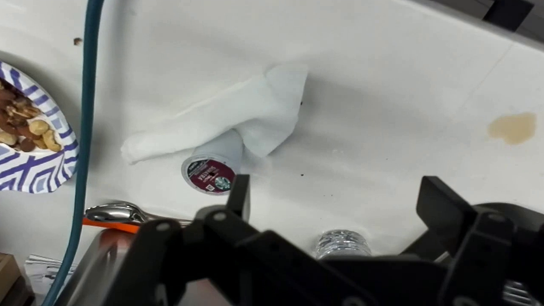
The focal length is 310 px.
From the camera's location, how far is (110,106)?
28.2 centimetres

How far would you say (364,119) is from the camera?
0.269 m

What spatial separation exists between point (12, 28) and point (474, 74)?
356mm

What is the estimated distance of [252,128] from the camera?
264 mm

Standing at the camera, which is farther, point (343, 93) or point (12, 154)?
point (12, 154)

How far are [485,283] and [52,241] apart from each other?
502 millimetres

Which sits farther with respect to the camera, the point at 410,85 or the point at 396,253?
the point at 396,253

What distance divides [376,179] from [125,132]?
24.7 centimetres

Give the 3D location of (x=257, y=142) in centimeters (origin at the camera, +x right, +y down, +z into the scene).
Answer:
(-1.3, -0.9, 27.1)

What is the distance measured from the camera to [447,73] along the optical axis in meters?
0.239

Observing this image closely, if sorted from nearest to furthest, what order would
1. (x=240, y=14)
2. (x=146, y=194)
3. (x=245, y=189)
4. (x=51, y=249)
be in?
(x=245, y=189) → (x=240, y=14) → (x=146, y=194) → (x=51, y=249)

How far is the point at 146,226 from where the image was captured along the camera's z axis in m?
0.109

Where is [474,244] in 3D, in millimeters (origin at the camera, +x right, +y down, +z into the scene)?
(59, 27, 92)

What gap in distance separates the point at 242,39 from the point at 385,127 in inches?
5.56

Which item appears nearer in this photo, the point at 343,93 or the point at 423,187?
the point at 423,187

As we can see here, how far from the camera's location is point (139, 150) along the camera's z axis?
10.31 inches

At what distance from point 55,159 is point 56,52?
0.107 meters

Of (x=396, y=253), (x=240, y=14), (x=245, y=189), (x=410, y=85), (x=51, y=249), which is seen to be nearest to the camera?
(x=245, y=189)

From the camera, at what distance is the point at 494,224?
4.32 inches

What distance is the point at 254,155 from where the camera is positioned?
304 mm

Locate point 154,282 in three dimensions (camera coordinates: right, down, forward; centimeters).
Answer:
(-3.1, 3.4, 8.3)

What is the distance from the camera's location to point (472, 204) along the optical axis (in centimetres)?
32.2

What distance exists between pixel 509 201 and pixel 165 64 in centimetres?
35.2
